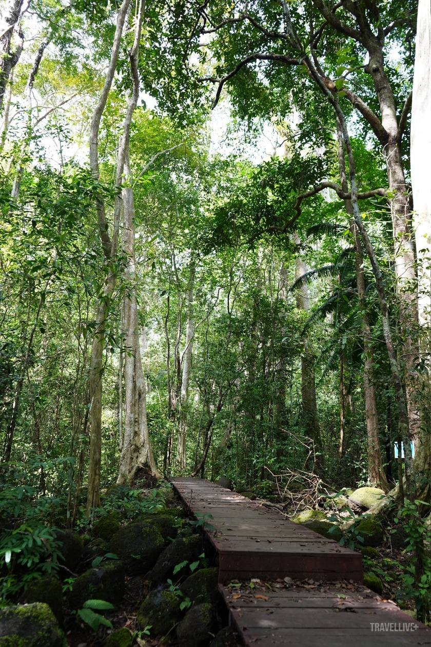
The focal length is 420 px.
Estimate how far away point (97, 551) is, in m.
4.805
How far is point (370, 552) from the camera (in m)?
5.551
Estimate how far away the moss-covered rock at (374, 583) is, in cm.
418.4
